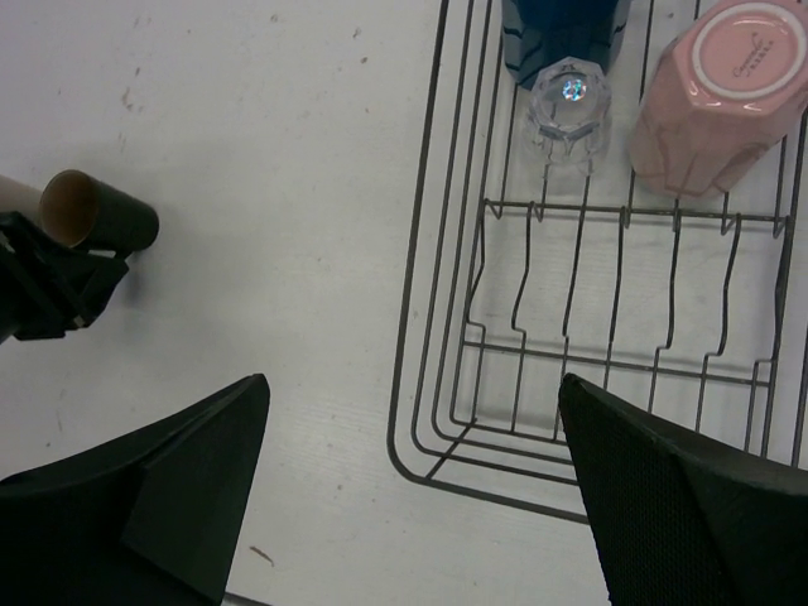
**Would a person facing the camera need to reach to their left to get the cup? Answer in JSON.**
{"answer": "no"}

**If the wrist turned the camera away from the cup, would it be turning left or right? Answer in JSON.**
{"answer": "right"}

